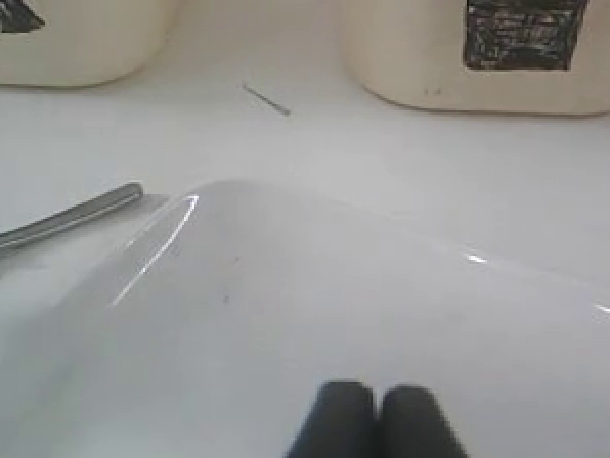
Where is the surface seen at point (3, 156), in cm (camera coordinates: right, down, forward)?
(-13.9, -3.4, 47.7)

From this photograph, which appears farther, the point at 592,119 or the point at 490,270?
the point at 592,119

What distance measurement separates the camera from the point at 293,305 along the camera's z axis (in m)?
0.39

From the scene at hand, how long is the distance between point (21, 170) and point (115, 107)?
0.06m

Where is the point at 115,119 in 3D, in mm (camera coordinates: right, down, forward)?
(-93, -54, 502)

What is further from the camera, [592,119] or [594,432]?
[592,119]

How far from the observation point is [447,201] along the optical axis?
0.45 meters

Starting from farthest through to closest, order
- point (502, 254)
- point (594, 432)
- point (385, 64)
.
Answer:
point (385, 64) > point (502, 254) > point (594, 432)

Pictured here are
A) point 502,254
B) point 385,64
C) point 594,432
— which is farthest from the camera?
point 385,64

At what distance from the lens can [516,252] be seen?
1.382ft

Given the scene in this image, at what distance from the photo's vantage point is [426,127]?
0.50 meters

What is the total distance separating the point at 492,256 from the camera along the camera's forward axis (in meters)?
0.41

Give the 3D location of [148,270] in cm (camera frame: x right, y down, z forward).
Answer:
(-6.0, 1.6, 39.8)

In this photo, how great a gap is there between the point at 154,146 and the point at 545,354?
0.709 feet

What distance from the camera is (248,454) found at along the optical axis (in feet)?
1.09

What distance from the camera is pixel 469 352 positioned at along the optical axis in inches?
14.33

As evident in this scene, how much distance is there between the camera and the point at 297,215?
422 mm

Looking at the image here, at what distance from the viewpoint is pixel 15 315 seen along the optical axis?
38.5 centimetres

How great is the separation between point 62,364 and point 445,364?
0.13 metres

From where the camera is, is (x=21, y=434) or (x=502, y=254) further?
(x=502, y=254)

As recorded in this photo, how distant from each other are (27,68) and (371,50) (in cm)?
17.2

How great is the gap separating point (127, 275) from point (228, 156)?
0.338 ft

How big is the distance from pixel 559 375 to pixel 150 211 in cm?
18.7
